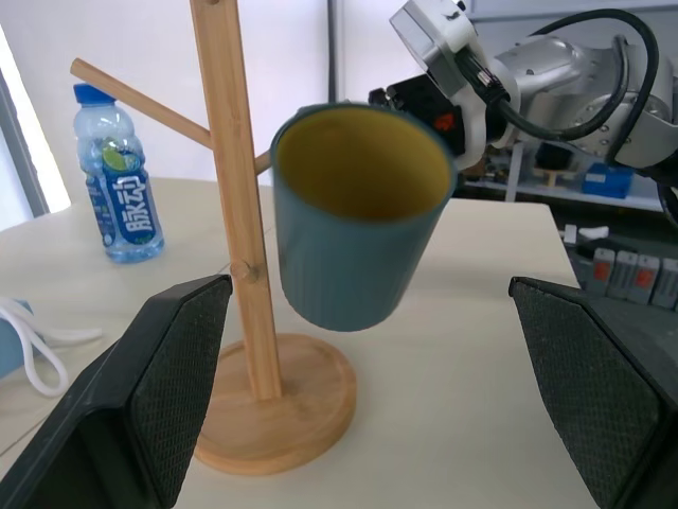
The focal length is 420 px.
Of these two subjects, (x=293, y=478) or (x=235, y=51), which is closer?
(x=235, y=51)

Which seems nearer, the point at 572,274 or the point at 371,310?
the point at 371,310

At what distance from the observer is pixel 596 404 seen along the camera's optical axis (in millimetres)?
68

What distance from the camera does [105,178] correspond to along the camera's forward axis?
48.8 centimetres

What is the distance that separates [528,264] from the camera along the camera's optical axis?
19.00 inches

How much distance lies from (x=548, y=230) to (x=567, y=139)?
0.34 meters

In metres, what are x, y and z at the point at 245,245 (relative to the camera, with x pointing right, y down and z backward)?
(-0.054, -0.006, -0.243)

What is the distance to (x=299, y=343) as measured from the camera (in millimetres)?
350

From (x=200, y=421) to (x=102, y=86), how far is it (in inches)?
7.75

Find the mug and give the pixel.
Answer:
[360, 234]

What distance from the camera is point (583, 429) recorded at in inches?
2.81

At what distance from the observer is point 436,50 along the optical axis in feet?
0.77

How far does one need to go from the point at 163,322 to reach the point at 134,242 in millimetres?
504

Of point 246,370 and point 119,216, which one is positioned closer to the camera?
point 246,370

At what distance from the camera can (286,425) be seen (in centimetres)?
27.3

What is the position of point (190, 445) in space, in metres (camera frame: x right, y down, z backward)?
(-0.026, 0.034, -0.075)

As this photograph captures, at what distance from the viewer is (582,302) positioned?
0.08 metres

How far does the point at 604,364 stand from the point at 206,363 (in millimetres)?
72
